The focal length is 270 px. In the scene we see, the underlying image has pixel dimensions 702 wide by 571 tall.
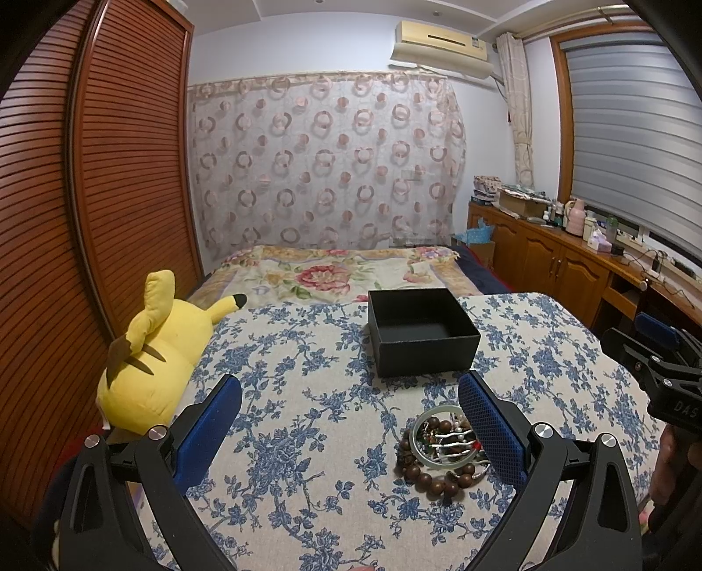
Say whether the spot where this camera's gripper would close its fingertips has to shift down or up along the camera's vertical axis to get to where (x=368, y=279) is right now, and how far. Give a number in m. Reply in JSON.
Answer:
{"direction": "up", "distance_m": 0.125}

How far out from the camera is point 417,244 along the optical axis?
231.4 centimetres

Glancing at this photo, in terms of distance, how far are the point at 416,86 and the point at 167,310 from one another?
233.1 cm

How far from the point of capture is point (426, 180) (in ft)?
6.770

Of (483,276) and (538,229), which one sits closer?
(483,276)

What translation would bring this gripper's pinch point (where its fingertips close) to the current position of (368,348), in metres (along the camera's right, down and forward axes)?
(0.026, 0.035, 0.248)

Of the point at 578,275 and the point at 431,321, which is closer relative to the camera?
the point at 431,321

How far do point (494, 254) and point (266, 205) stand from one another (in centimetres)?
187.4

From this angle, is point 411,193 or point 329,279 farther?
point 411,193

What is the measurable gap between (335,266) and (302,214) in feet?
3.097

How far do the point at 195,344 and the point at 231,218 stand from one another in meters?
1.786

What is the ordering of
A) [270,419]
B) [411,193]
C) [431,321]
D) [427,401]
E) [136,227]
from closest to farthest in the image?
[270,419]
[427,401]
[431,321]
[136,227]
[411,193]

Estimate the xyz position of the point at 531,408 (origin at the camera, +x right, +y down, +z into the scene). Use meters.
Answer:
(0.223, 0.135, 0.258)

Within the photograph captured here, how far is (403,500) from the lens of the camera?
0.186 meters

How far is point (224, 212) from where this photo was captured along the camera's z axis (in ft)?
6.619

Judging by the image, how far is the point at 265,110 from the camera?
5.503 ft

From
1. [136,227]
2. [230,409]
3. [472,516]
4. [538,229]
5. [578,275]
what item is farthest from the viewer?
[538,229]

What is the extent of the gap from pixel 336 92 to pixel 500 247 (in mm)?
1773

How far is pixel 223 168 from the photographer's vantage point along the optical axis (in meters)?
1.843

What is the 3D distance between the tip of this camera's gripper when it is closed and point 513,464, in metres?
0.088

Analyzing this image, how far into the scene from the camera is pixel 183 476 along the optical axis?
2.12 inches

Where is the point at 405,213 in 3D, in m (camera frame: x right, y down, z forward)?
(0.463, -0.730, 2.194)

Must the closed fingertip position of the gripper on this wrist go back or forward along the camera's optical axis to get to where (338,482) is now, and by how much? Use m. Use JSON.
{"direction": "forward", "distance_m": 0.076}

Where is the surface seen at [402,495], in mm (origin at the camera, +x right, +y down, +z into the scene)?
(46, 175, 191)

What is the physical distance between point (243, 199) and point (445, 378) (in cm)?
215.4

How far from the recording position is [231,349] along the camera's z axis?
375 millimetres

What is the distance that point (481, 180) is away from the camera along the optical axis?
6.726 feet
